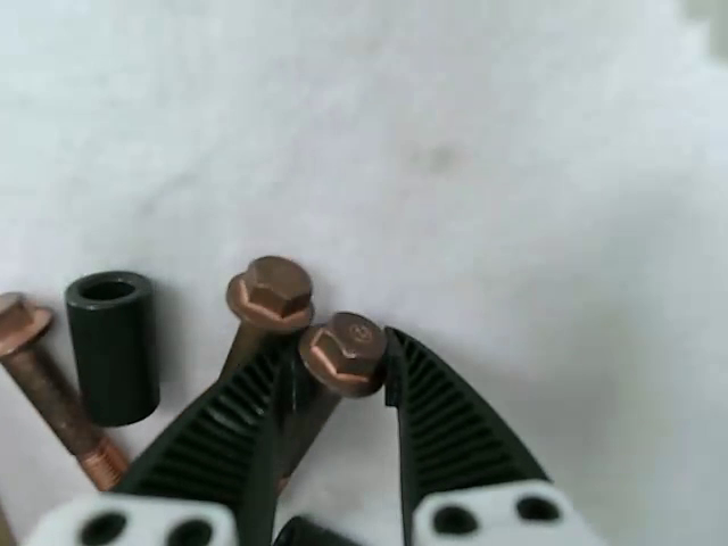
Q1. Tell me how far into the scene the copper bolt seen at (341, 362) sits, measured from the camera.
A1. Maybe 11.7 cm.

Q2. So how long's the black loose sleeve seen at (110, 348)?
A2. About 4.1 cm, I think.

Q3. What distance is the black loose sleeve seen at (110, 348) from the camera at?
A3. I'd say 12.8 cm.

